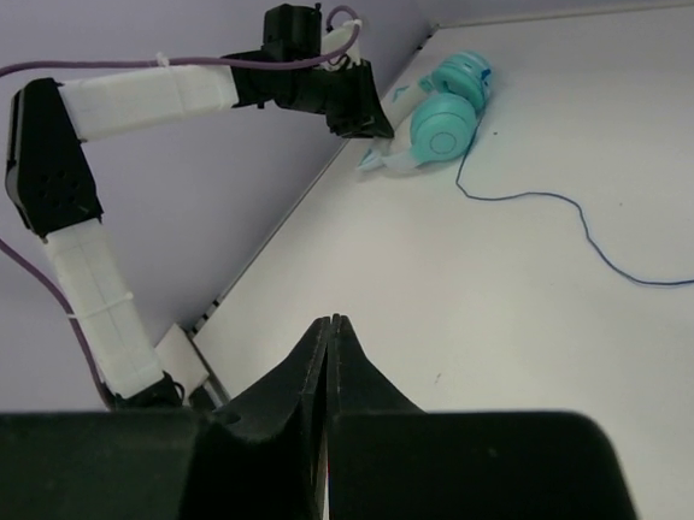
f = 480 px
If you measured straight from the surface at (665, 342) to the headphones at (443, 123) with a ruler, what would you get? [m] 0.350
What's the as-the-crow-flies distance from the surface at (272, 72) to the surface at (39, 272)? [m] 0.408
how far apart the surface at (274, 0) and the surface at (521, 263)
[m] 0.562
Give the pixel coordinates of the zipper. Zipper not found.
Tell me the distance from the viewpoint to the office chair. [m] Not visible.
